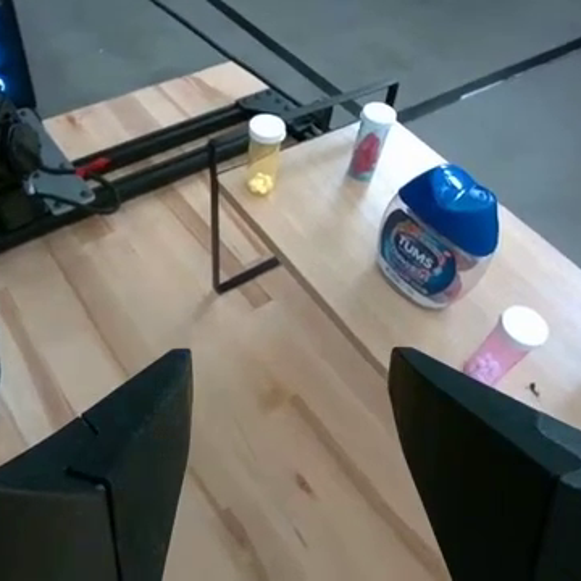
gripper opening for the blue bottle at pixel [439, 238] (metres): 0.07
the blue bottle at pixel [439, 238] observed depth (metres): 0.32
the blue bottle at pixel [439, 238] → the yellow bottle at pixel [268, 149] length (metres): 0.14
